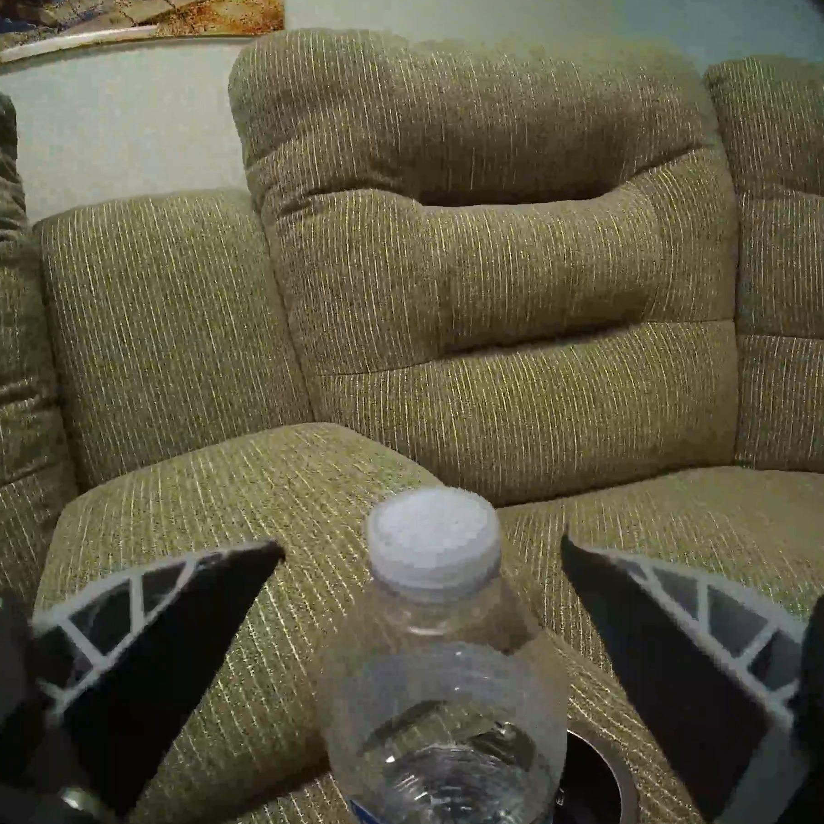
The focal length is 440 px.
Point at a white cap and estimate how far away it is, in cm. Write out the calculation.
Position in the image: (435, 538)
Edges: (369, 552), (500, 537)
Apparent size = sqrt((500 - 369)^2 + (552 - 537)^2) = 132 px
Actual size: about 2.7 cm
Depth = focal length * actual size / apparent size = 440 * 2.7 / 132 = 9.0 cm
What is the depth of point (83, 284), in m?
0.48
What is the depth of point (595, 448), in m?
0.57
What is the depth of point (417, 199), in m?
0.56
